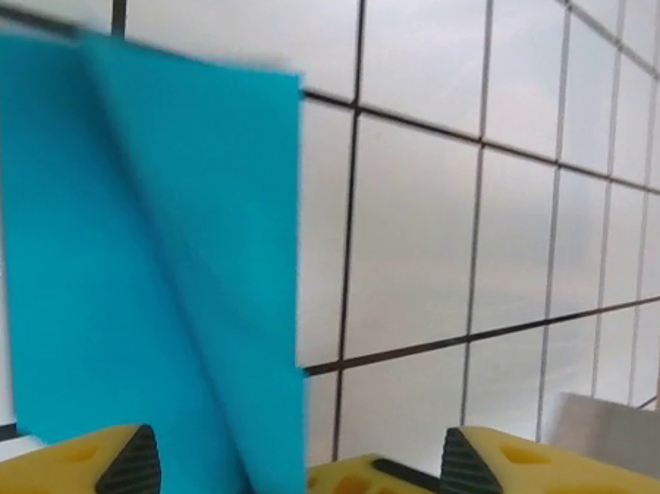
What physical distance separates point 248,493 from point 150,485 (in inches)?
4.58

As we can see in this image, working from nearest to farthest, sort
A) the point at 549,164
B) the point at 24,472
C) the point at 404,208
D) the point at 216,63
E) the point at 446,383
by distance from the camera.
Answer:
the point at 24,472, the point at 216,63, the point at 404,208, the point at 446,383, the point at 549,164

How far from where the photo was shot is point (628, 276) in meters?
0.50

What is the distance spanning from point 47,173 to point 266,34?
0.284ft

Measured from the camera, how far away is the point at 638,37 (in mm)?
478

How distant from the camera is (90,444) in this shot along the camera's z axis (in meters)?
0.08

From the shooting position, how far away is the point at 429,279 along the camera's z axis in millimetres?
271

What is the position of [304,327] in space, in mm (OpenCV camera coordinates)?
(-10, 29, 212)

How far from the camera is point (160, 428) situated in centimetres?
16.8

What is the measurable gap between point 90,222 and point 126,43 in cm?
4.9

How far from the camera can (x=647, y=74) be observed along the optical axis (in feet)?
1.64

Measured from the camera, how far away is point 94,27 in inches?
5.70

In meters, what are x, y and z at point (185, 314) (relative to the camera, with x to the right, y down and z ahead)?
(-0.043, 0.020, 0.172)

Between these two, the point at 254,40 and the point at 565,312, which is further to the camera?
the point at 565,312

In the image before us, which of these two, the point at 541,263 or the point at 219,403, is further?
the point at 541,263

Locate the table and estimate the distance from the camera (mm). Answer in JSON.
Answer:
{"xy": [530, 179], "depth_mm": 344}

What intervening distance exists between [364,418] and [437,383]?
0.06m

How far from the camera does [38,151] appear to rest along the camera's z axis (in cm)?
13.6
